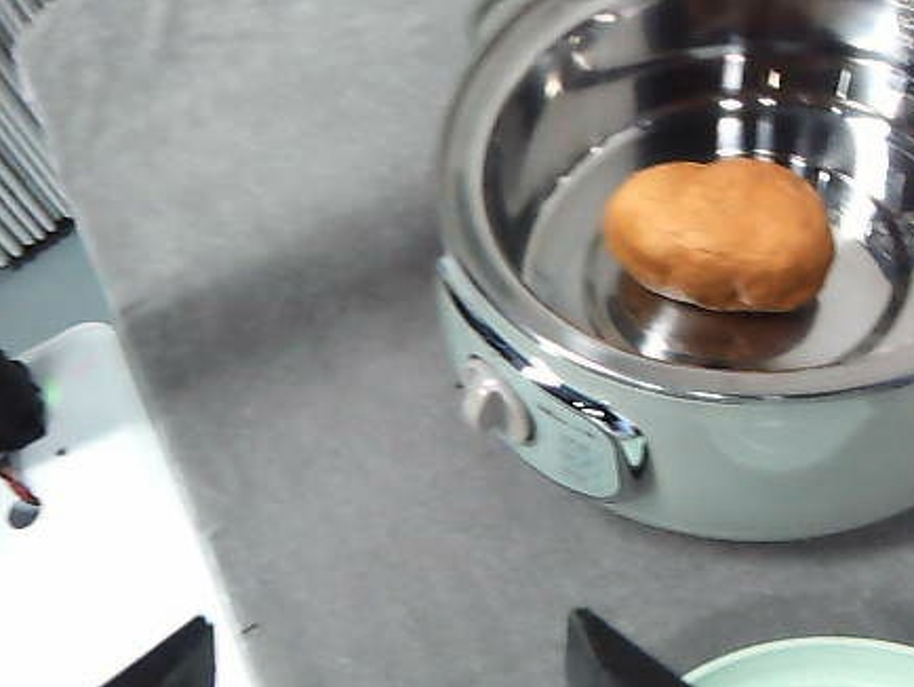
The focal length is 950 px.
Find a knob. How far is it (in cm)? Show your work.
Location: (491, 409)
Endpoints: (461, 376), (521, 441)
Size in pixels = √((521 - 461)² + (441 - 376)²) = 88 px
Physical size ≈ 3.5 cm
Depth = focal length × physical size / size in pixels = 950 × 3.5 / 88 = 37.8 cm
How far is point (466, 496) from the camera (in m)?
0.454
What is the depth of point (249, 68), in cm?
64.5
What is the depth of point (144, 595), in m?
0.471
